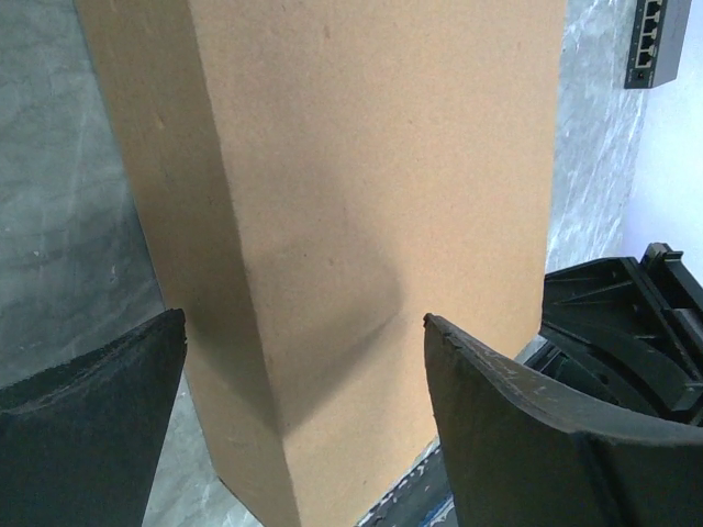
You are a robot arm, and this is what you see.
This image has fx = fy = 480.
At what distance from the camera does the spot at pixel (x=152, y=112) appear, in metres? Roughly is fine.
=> roughly 0.12m
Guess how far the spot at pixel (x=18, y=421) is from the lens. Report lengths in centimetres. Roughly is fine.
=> roughly 6cm
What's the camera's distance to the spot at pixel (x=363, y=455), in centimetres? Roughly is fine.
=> roughly 17cm
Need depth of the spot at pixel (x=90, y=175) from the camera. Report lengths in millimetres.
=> roughly 137mm
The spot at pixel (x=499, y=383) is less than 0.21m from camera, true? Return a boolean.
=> true
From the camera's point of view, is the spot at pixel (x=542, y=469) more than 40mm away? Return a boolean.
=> true
